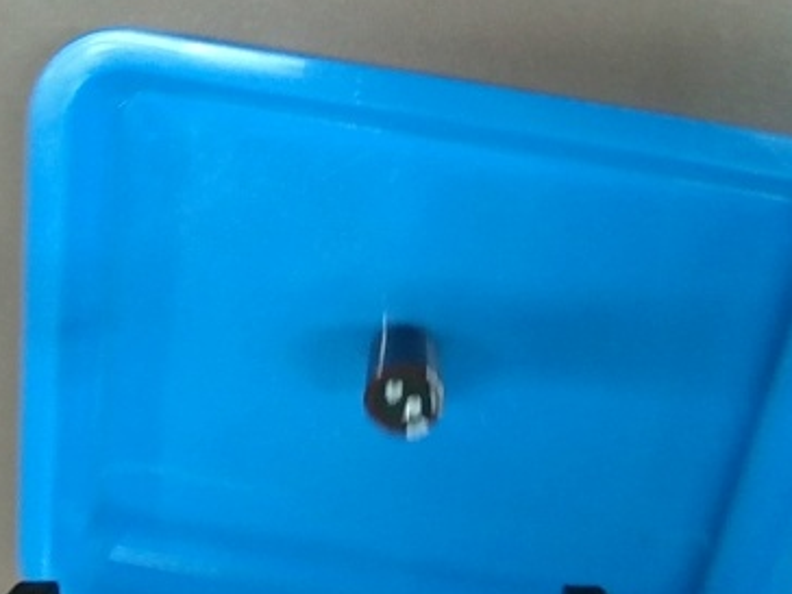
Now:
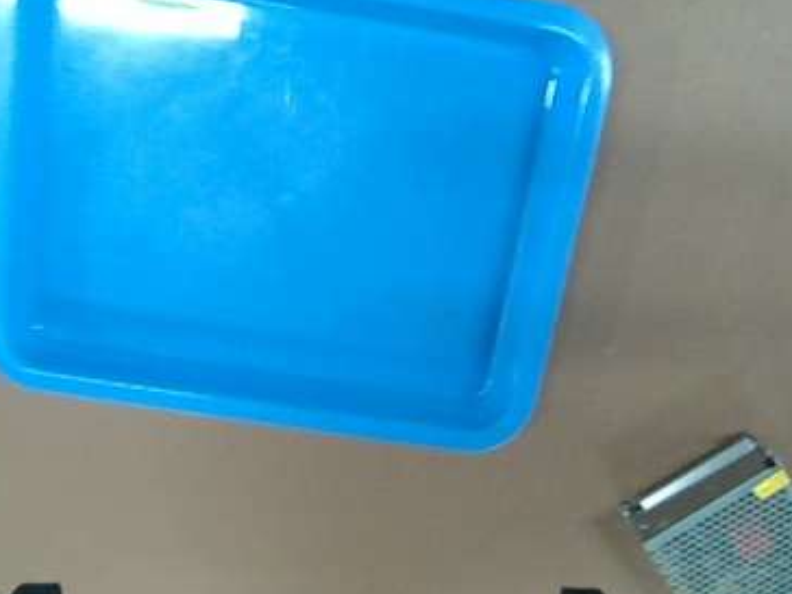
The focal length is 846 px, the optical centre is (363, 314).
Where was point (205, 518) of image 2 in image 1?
out of view
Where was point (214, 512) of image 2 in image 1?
out of view
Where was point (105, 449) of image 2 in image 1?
out of view
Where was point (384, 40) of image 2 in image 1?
[579, 185]
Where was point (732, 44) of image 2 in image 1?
out of view
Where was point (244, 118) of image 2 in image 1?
[377, 288]
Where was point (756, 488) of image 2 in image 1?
out of view
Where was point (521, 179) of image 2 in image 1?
[760, 371]
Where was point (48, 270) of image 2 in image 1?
[109, 476]
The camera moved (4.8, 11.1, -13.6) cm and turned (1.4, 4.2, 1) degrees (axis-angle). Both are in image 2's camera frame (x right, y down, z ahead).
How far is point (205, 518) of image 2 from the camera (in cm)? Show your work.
Match in image 1: out of view, so can't triangulate
Depth: about 55.7 cm
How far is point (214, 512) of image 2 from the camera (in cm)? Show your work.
Match in image 1: out of view, so can't triangulate
Depth: about 55.5 cm
